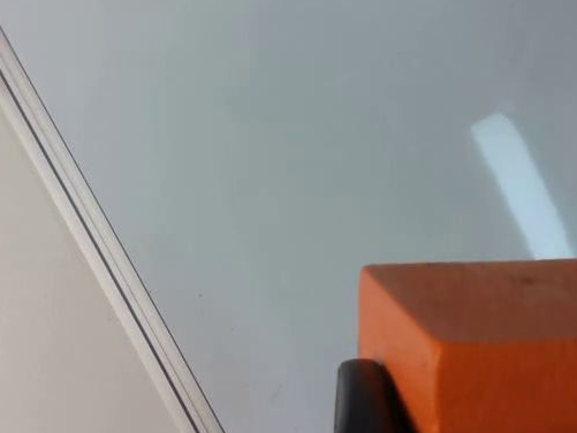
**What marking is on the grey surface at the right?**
There is a bright, pale streak that looks like a reflected light.

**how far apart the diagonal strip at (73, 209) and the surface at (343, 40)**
0.152 m.

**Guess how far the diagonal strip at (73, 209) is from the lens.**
0.332 m.

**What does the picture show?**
A close, tilted view of a smooth grey surface with a pale border along the left and an orange block-like part with a black piece at the lower right.

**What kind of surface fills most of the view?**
A smooth, slightly glossy grey surface

